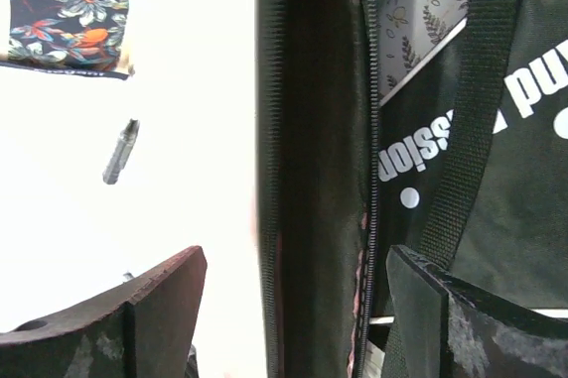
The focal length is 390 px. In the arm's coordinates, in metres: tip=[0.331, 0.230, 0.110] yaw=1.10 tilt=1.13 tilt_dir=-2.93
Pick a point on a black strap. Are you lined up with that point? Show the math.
Black strap: at (489, 32)
Spot straight below the gripper: (421, 233)
Error right in the image ≈ 0.033 m
Error up in the image ≈ 0.090 m
Image right, in the arm's axes = (cos(yaw), sin(yaw)) = (cos(1.10), sin(1.10)) = (0.454, 0.891)
Image up, in the arm's axes = (-sin(yaw), cos(yaw)) = (-0.891, 0.454)
Move = error right × image right + error up × image up = 0.033 × (0.454, 0.891) + 0.090 × (-0.891, 0.454) = (-0.065, 0.070) m
Goal = tip + move = (0.331, 0.230) + (-0.065, 0.070) = (0.266, 0.300) m
Length of the move = √((-0.065)² + 0.070²) = 0.096 m
Lined up (within 0.02 m)? 0.096 ≥ 0.02, so no
